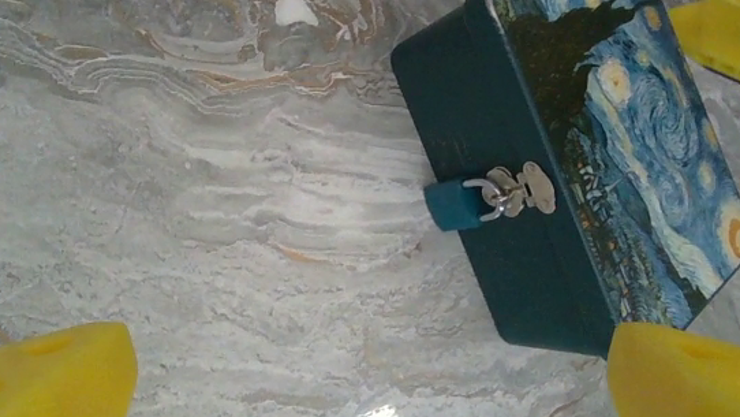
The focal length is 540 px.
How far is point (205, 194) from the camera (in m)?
0.214
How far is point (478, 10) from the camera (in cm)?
21.3
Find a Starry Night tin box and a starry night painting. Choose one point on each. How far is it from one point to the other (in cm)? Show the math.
Starry Night tin box: at (585, 190), depth ≈ 21.9 cm
Starry night painting: at (585, 21), depth ≈ 24.1 cm
Difference in the image plane ≈ 7.5 cm
Depth difference = 24.1 − 21.9 = 2.2 cm
Straight-line distance = √(difference in the image plane² + depth difference²) = √(7.5² + 2.2²) = 7.8 cm
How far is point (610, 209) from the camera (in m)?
0.224
